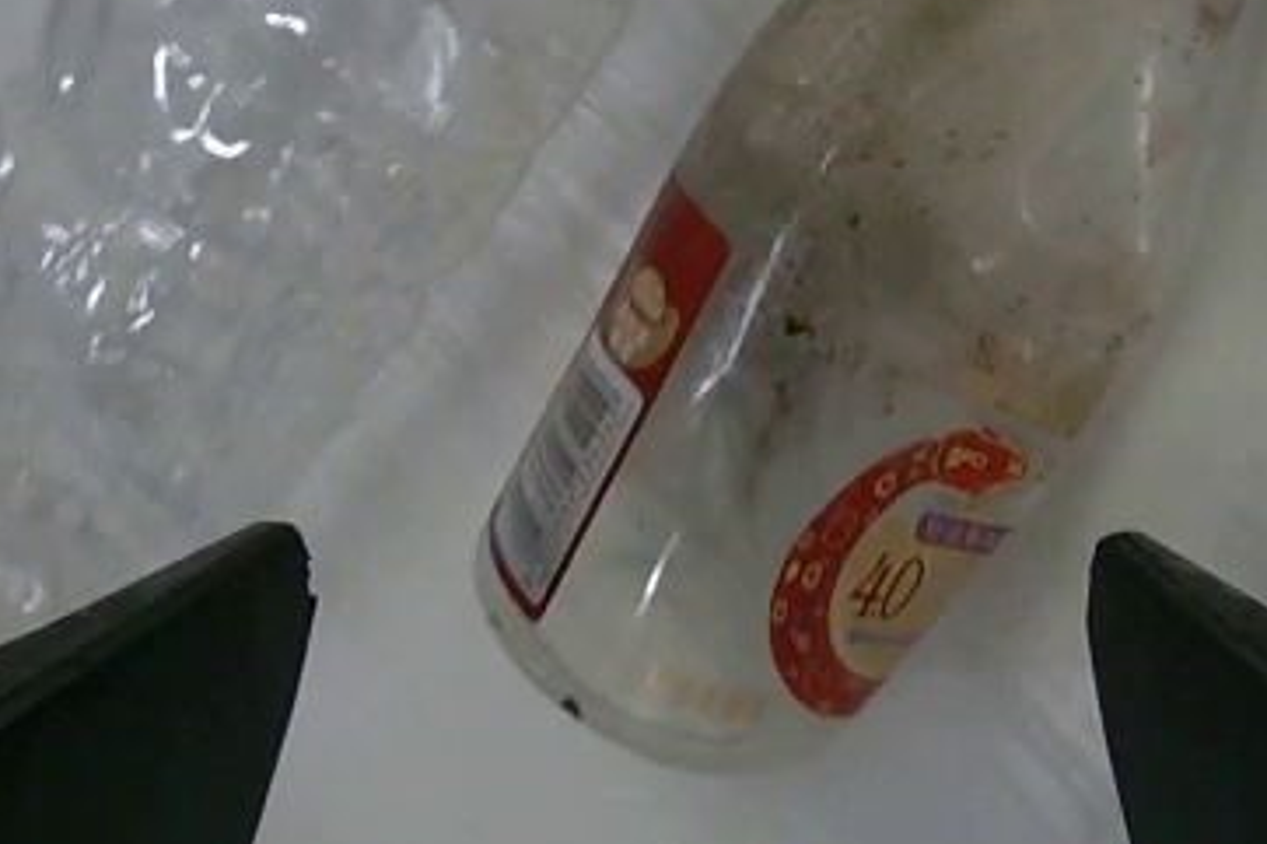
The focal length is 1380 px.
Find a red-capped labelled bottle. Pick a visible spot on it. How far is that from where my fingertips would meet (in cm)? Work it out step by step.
Where the fingertips would meet: pixel (691, 559), depth ~ 14.9 cm
Red-capped labelled bottle: pixel (946, 250), depth ~ 15.2 cm
Forward = object depth - fingertip depth = 15.2 - 14.9 = 0.3 cm
Right of the fingertips ~ 2.8 cm
Down from the fingertips ~ -3.4 cm
Total distance = sqrt(forward**2 + right**2 + down**2) = sqrt(0.3**2 + 2.8**2 + (-3.4)**2) = 4.4 cm
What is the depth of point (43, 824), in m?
0.094
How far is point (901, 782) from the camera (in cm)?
21.7
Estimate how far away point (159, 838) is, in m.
0.112
